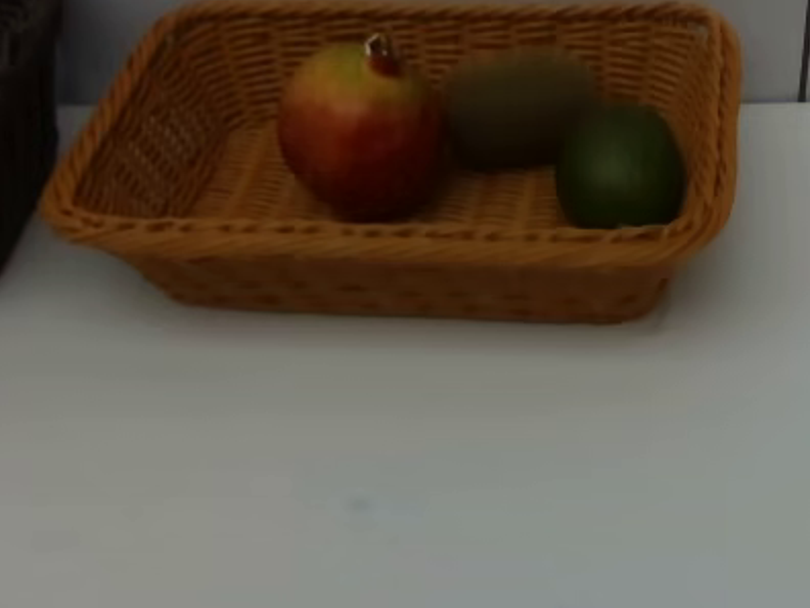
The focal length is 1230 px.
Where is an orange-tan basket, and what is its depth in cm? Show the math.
Position in the image: (393, 273)
Opposite edges: (60, 159), (737, 163)
Size in pixels = √((737 - 60)² + (163 - 159)²) = 677 px
Actual size ≈ 29.7 cm
Depth = focal length · actual size / size in pixels = 1230 · 29.7 / 677 = 54.0 cm
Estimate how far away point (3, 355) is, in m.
0.57
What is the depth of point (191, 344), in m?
0.57
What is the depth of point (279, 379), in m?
0.55
